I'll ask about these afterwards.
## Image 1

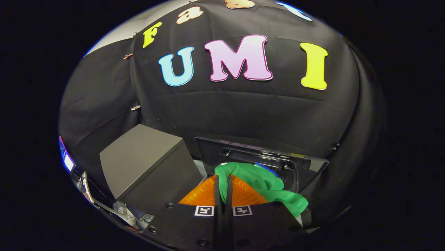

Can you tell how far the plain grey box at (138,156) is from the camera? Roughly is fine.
267 millimeters
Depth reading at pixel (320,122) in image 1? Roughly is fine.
526 millimeters
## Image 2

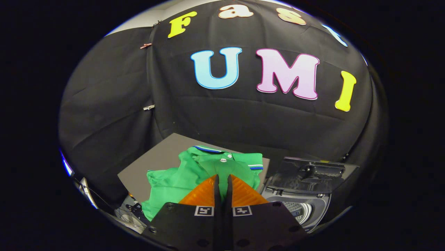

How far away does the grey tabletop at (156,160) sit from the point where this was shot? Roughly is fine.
293 millimeters
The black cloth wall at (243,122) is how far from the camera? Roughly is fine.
762 millimeters
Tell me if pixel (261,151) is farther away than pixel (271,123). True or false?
true
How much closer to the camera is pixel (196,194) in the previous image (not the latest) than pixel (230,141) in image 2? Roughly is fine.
821 millimeters
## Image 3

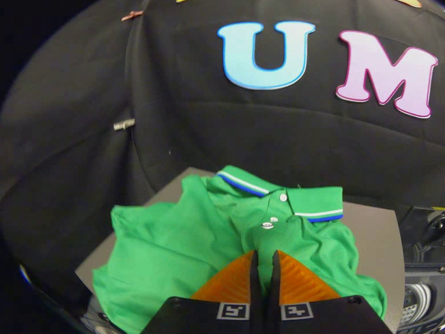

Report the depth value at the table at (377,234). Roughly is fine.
173 millimeters
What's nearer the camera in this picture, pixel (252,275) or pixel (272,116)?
pixel (252,275)
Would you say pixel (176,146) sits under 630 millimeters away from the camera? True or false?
false
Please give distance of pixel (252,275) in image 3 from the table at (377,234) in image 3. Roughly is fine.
199 millimeters
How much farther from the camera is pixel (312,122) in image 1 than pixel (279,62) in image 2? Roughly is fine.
92 millimeters
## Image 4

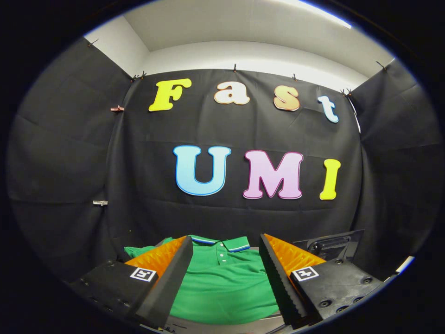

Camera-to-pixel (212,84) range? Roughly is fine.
892 millimeters
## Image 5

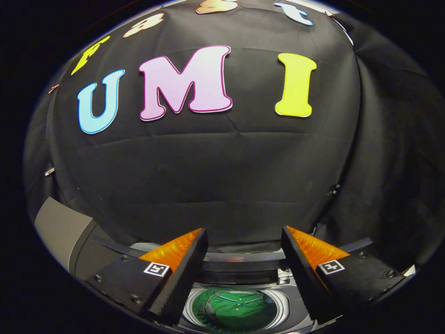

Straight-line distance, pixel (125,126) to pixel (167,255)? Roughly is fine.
624 millimeters
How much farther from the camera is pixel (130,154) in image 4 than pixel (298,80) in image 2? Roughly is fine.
354 millimeters
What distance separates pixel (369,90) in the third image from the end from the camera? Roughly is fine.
430 millimeters
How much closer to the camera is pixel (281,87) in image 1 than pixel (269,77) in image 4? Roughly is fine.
395 millimeters
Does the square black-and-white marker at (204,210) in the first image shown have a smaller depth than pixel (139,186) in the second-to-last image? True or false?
true
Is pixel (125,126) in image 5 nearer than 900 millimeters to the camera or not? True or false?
true
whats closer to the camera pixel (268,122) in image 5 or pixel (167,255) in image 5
pixel (167,255) in image 5
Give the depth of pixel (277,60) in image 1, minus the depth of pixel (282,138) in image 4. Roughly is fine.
-435 millimeters
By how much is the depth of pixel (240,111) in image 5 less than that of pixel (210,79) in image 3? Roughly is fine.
132 millimeters
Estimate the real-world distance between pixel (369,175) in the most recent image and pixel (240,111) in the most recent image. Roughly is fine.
675 millimeters
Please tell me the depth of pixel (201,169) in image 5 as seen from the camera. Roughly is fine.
619 millimeters
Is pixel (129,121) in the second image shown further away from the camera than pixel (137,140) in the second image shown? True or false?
false
